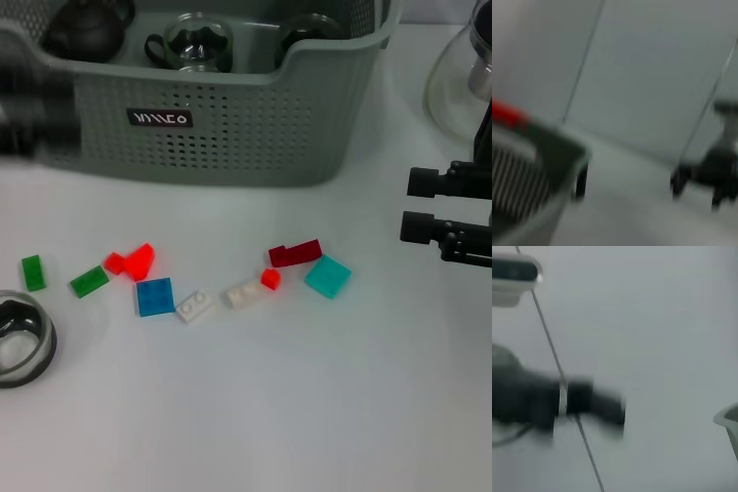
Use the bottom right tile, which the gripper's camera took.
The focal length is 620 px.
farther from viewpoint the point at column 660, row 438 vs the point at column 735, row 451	The point at column 660, row 438
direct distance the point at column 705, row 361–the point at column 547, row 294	24.3cm
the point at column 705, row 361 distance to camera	88.6cm
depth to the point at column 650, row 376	86.9cm
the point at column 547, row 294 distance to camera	82.7cm
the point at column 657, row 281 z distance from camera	86.1cm
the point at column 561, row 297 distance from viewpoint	83.2cm
